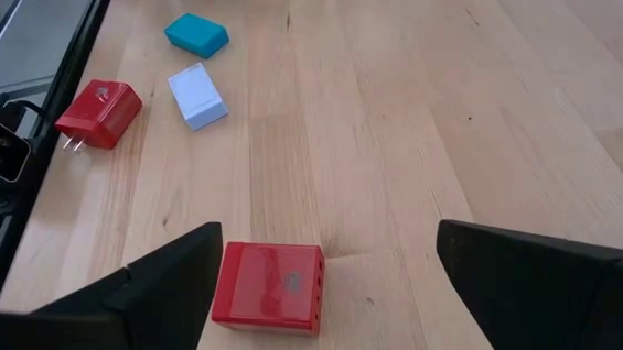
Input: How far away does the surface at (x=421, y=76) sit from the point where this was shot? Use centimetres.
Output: The depth is 29 centimetres.
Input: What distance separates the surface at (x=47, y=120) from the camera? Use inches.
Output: The surface at (x=47, y=120) sits about 13 inches away.
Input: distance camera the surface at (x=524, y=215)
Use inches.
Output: 9 inches.
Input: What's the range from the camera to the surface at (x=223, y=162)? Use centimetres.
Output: I'd estimate 28 centimetres.
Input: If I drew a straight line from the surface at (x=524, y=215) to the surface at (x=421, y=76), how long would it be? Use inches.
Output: roughly 5 inches
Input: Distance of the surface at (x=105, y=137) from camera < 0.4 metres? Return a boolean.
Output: True
